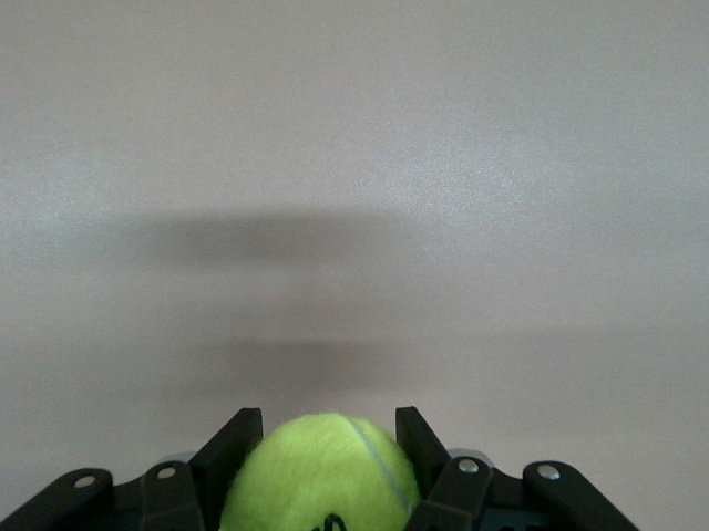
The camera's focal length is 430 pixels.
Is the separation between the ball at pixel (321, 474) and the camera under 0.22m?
Yes
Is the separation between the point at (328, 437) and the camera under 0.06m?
No
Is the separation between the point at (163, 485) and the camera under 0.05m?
No
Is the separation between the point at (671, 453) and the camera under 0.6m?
Yes
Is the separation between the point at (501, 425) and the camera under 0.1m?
No
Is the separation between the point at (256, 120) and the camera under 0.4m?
Yes
